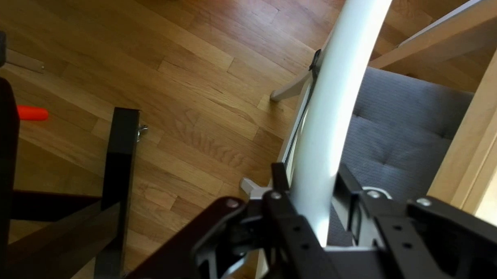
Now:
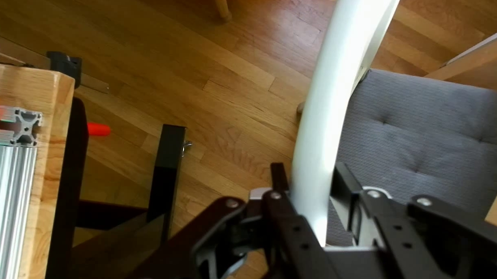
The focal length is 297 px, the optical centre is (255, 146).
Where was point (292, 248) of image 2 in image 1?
on the gripper
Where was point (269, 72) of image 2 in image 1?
[227, 52]
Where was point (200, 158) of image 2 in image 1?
[157, 143]
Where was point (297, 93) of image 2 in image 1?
[257, 74]
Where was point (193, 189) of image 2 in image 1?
[150, 175]
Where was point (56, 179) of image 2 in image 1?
out of view
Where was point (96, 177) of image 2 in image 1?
[41, 165]
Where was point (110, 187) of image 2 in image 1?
[58, 176]
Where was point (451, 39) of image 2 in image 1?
[402, 22]
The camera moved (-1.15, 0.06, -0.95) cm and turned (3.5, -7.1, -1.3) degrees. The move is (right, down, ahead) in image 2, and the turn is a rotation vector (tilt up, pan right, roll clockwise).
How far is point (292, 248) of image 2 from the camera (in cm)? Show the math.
Same point in image 1: it moves with the camera, so can't triangulate
Estimated depth ≈ 8.7 cm
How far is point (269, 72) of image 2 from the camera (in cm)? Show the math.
Same point in image 1: (227, 52)
Lens distortion: small
Corrected for the turn = (227, 52) rotated by (-3.5, 7.1, 1.3) degrees = (266, 72)
Parallax in x = 266 - 269 = -3 px, too small to triangulate
Estimated depth ≈ 108.5 cm
